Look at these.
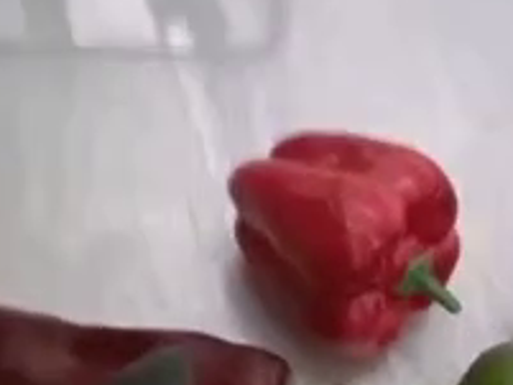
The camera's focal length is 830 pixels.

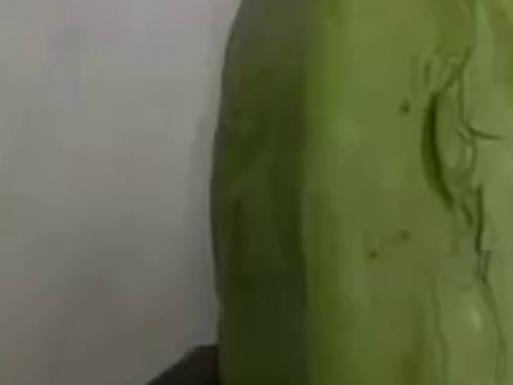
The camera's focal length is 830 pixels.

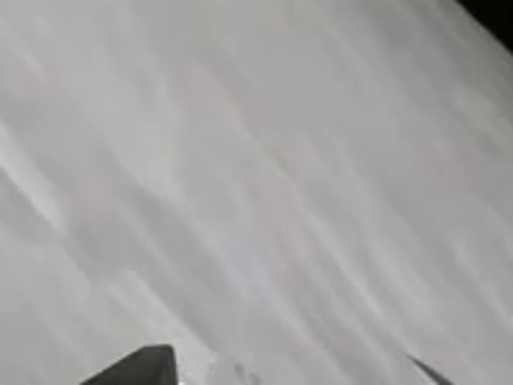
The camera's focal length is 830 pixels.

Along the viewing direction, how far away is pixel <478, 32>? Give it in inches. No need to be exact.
7
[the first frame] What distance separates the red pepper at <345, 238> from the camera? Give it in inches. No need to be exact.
11
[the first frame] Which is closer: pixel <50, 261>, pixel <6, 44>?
pixel <50, 261>
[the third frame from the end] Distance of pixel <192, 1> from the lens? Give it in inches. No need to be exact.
17
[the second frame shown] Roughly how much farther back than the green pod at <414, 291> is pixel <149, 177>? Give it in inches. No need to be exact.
3
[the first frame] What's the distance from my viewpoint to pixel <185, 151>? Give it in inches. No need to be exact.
15
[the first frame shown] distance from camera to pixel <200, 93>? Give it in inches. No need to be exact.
16
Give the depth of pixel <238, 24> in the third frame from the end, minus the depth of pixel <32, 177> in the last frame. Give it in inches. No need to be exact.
10
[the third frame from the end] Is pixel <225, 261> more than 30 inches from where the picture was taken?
No.
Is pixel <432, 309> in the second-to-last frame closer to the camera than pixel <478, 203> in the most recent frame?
Yes.
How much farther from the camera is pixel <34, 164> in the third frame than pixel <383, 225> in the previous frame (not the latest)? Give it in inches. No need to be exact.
3
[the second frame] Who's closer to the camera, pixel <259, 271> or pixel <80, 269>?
pixel <259, 271>
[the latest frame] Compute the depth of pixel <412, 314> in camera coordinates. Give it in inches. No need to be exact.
6
